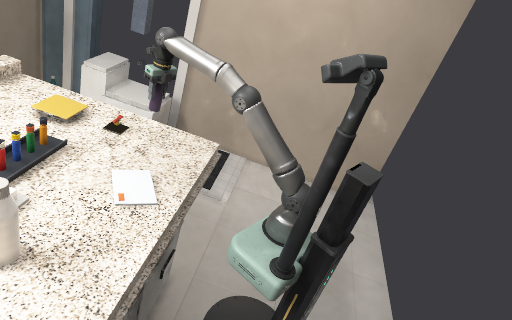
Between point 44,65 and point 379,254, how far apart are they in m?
3.334

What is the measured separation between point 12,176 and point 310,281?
3.224ft

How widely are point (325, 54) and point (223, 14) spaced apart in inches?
33.55

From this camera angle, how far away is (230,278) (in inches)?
86.06

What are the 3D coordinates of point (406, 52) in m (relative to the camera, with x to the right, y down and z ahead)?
(1.122, -0.801, 2.722)

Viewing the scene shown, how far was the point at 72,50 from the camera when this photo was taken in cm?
320.2

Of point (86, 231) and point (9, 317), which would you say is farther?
point (86, 231)

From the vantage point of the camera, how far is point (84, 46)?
3182mm

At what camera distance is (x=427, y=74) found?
9.074 ft

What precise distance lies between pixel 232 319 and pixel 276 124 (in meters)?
1.851

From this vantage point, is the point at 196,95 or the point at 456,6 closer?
the point at 456,6

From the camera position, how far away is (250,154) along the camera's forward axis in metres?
3.371

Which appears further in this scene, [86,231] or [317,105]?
[317,105]

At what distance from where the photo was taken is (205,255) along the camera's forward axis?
89.79 inches

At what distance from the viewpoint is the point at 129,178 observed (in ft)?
4.031

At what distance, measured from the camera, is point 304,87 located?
9.802ft

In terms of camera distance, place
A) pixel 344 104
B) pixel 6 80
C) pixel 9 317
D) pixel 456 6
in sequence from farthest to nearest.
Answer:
pixel 344 104, pixel 456 6, pixel 6 80, pixel 9 317

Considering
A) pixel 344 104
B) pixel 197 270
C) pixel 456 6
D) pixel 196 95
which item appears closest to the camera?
pixel 197 270

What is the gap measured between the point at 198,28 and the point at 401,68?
161.6cm

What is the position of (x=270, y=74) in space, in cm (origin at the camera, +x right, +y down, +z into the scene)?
(11.9, -70.0, 299.0)

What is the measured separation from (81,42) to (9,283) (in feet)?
9.354

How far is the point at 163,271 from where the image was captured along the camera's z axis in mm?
1632

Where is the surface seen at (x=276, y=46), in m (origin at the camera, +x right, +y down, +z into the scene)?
(0.162, -0.895, 2.878)
